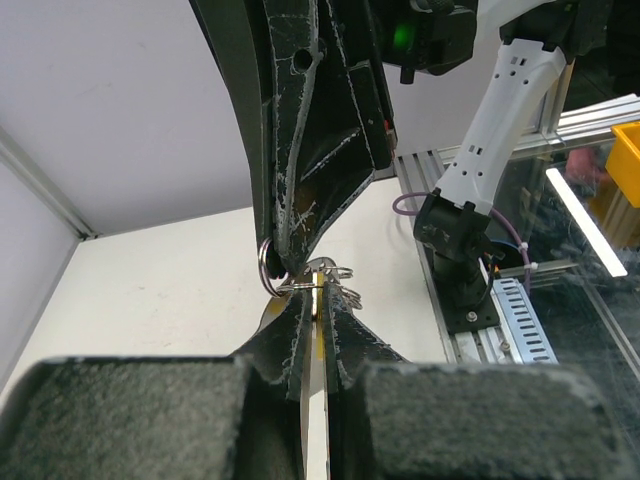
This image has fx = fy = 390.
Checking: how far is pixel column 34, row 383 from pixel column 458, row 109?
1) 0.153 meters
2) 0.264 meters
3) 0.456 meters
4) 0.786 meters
4

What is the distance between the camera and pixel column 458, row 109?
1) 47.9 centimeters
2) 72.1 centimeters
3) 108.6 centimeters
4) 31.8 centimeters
2

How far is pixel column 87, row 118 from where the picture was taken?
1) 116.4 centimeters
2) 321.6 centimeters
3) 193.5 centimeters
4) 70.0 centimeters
4

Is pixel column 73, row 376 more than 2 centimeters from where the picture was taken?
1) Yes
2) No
1

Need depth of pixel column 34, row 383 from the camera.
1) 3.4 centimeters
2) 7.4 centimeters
1

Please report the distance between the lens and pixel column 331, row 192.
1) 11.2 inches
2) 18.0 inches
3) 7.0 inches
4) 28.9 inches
3

